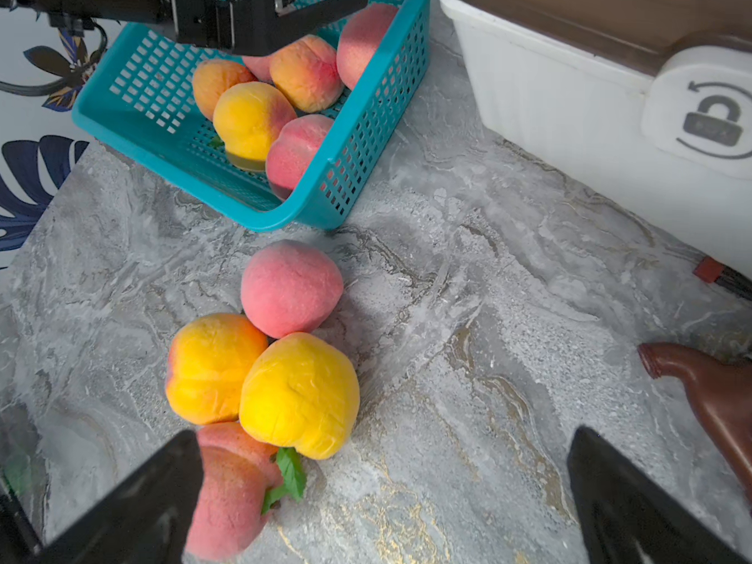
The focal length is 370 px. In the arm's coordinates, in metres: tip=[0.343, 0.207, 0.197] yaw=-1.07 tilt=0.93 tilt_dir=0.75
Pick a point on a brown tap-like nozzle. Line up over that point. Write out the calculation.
Brown tap-like nozzle: at (737, 403)
Going straight down, the gripper lands at: (476, 431)
Error right in the picture ~ 0.142 m
Error up in the picture ~ 0.015 m
Picture right, in the arm's axes = (cos(yaw), sin(yaw)) = (cos(-1.07), sin(-1.07)) = (0.480, -0.877)
Picture up, in the arm's axes = (-sin(yaw), cos(yaw)) = (0.877, 0.480)
Move = error right * picture right + error up * picture up = 0.142 * (0.480, -0.877) + 0.015 * (0.877, 0.480) = (0.081, -0.117) m
Goal = tip + move = (0.343, 0.207) + (0.081, -0.117) = (0.424, 0.090) m
Length of the move = sqrt(0.081**2 + (-0.117)**2) = 0.142 m
Already lined up (within 0.02 m)? 0.142 >= 0.02, so no
